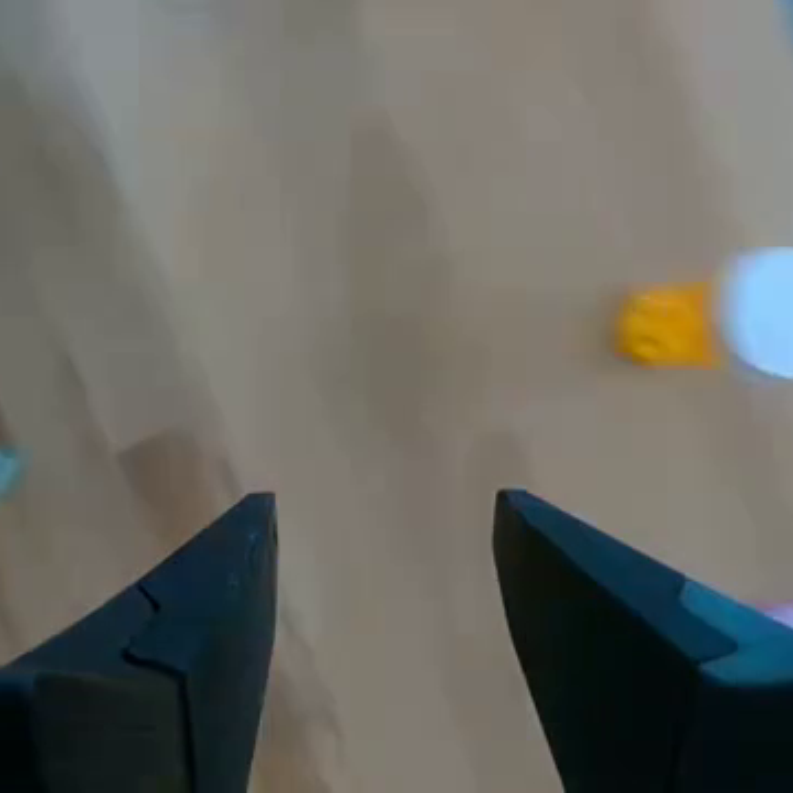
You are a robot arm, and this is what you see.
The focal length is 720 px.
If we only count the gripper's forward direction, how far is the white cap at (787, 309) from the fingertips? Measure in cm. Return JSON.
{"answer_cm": 5}

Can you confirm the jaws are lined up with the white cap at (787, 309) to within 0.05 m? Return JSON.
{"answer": false}

